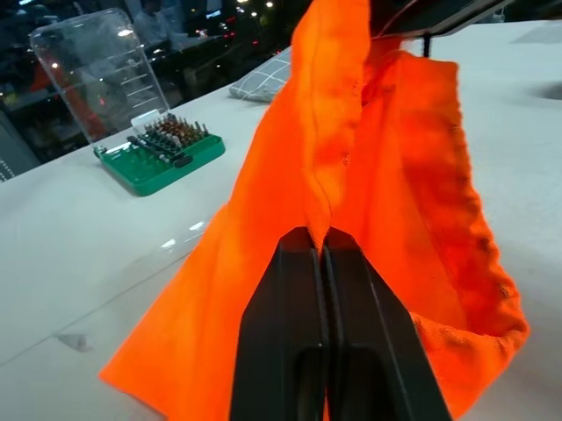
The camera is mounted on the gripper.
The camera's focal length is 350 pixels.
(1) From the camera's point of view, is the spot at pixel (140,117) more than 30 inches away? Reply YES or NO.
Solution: NO.
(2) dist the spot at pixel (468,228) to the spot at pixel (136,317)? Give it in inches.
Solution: 7.2 inches.
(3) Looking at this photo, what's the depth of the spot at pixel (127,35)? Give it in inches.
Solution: 15.9 inches.
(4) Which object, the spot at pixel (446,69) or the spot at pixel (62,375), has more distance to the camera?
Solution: The spot at pixel (62,375).
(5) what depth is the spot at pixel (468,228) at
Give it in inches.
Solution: 4.2 inches.
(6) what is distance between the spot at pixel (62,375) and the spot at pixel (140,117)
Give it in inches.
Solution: 13.2 inches.
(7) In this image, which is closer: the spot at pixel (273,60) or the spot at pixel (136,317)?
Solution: The spot at pixel (136,317).
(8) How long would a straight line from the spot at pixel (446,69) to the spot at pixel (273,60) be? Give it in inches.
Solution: 18.7 inches.
